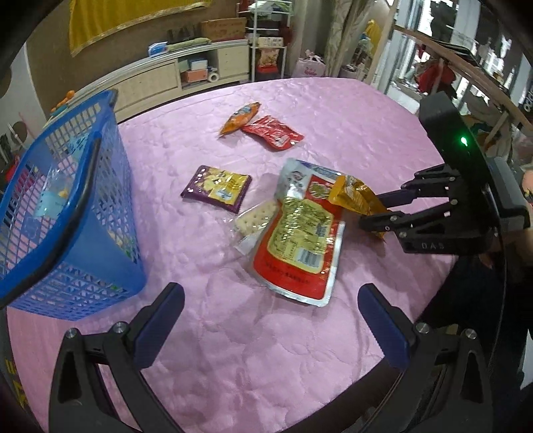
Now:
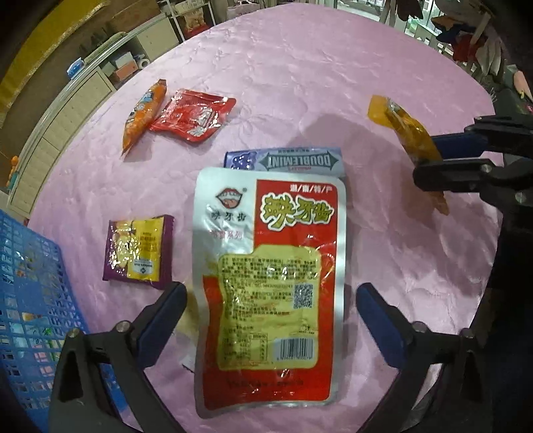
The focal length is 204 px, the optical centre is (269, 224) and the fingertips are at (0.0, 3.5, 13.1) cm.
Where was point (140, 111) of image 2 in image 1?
[241, 115]
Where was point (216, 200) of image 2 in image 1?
[291, 173]
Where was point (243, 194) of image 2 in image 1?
[304, 177]
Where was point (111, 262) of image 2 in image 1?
[194, 186]
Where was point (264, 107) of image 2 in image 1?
[317, 147]
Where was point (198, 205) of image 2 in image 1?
[283, 171]
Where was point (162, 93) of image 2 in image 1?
[256, 112]
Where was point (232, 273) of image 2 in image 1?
[289, 205]
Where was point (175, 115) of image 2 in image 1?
[263, 129]
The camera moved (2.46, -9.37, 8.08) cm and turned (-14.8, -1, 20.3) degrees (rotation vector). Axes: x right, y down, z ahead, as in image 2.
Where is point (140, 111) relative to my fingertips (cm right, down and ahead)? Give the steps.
Same point in image 1: (241, 115)
Lens distortion: too large to triangulate
Estimated depth ≈ 15.7 cm
Right of the camera ≈ -13.5 cm
Down from the camera ≈ -11.7 cm
From the fingertips = (right, down, depth) - fingertips = (-13.5, -11.7, 15.7) - (0.0, 3.5, 13.1) = (-13.5, -15.2, 2.6) cm
Would the fingertips close on that exact spot? no
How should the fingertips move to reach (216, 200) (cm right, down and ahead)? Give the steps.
Same point in image 1: (291, 173)
Lens distortion: small
Without the rotation = (291, 173) rotated by (14.8, 1, -20.3) degrees = (266, 107)
Shift in y = 107 - 200 = -93 px
Pixels from centre = 107 - 224 = -117 px
Depth = (focal length * move down - pixels from centre * move ahead) / shift = (204 * (-9.37) - (-117) * 8.08) / (-93) = (-1911.48 - (-945.36)) / (-93) = -966.12 / (-93) = 10.4 cm
Right of the camera = (x - centre x) * depth / focal length = (216 - 269) * 10.4 / 204 = -2.7 cm
Down from the camera = (y - centre y) * depth / focal length = (200 - 224) * 10.4 / 204 = -1.2 cm
From the fingertips = (right, down, depth) - fingertips = (-2.7, -1.2, 10.4) - (0.0, 3.5, 13.1) = (-2.7, -4.7, -2.7) cm
Would the fingertips close on that exact spot? no
